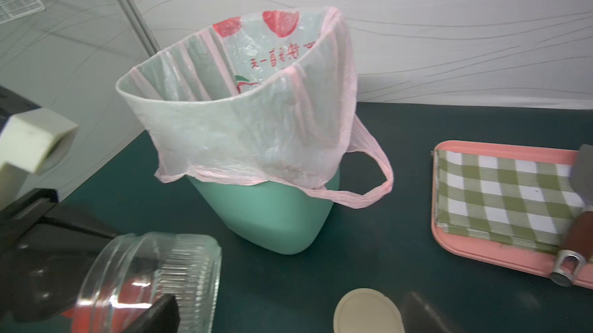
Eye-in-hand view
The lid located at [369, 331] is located 0.225 m from the end effector's fingertips.
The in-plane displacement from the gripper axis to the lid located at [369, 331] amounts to 0.093 m right and 0.179 m down.
